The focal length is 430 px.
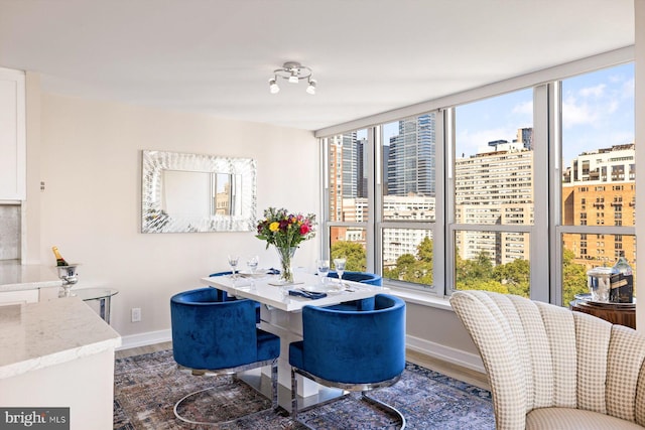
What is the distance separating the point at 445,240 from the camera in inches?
162

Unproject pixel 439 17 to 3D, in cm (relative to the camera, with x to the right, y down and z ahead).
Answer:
(64, -108, 236)

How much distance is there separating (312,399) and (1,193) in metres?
2.62

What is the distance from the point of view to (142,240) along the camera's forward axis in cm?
428

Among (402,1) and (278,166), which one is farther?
(278,166)

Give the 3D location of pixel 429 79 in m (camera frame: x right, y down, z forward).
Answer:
(0.86, -1.09, 3.46)

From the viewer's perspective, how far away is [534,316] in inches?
72.9

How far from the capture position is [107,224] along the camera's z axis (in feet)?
13.4

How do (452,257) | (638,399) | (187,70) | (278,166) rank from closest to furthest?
(638,399), (187,70), (452,257), (278,166)

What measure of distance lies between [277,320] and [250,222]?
6.22ft

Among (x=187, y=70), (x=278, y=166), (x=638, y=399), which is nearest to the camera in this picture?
(x=638, y=399)

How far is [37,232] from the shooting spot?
127 inches

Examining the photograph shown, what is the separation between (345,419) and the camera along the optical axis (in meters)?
2.75

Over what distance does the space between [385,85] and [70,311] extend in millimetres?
2899

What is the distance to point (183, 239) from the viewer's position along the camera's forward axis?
14.9 feet

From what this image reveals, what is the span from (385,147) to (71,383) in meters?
4.10

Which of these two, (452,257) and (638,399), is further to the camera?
(452,257)

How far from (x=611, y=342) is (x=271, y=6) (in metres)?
2.18

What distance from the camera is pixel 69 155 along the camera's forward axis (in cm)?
389

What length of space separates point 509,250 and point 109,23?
3295 millimetres

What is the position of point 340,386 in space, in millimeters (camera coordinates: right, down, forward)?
(100, 968, 2443)

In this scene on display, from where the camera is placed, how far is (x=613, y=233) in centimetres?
296
